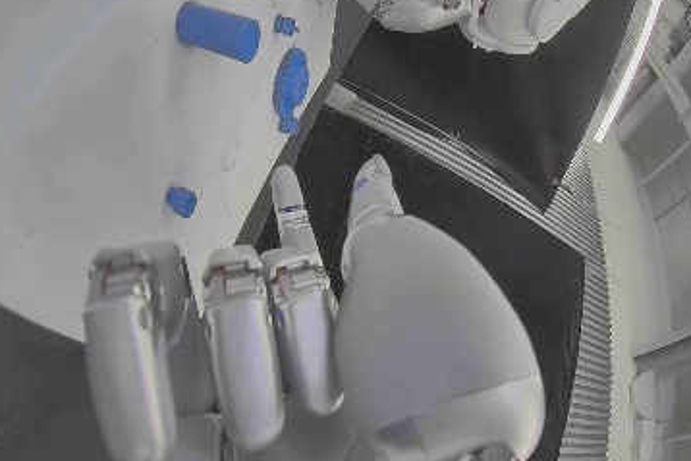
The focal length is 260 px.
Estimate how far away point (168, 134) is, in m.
0.11
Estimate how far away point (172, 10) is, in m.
0.09
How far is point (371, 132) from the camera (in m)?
1.18
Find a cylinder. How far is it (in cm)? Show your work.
Position in the image: (234, 35)
Edges: (211, 50), (224, 11)
Span in pixels = sqrt((224 - 211)^2 + (50 - 11)^2) = 41 px
Physical span ≈ 1.6 cm
Distance = focal length * physical span / span in pixels = 260 * 1.6 / 41 = 10.1 cm
